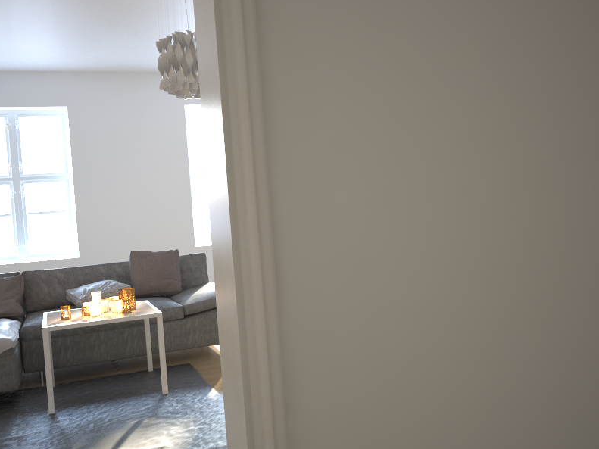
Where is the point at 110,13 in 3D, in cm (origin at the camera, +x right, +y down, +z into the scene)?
(-155, -174, 559)

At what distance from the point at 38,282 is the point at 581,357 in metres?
4.95

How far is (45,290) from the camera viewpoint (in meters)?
5.44

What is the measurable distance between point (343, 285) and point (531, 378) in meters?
0.42

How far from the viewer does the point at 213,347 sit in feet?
18.0

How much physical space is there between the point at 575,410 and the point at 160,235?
7135 millimetres

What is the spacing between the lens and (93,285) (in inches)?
209

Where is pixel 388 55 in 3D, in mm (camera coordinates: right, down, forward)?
(150, -283, 1113)

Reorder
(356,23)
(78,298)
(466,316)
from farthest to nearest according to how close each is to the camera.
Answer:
1. (78,298)
2. (466,316)
3. (356,23)

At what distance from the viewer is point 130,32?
20.3 feet

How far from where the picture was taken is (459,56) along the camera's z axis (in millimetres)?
1160

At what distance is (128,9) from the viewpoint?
5.51 meters

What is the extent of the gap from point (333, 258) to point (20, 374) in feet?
12.9

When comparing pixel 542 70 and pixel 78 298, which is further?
pixel 78 298

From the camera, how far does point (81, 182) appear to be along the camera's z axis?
25.4ft

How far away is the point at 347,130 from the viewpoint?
1.09 metres

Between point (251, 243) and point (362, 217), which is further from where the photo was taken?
point (362, 217)

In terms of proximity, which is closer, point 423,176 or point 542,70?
point 423,176

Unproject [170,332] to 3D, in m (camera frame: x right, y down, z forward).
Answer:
(-0.95, 0.79, 4.99)

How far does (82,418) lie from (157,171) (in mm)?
4575

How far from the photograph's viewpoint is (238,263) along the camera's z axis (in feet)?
3.38

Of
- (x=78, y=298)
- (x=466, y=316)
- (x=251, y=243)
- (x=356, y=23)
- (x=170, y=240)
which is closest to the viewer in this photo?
(x=251, y=243)

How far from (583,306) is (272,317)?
62cm
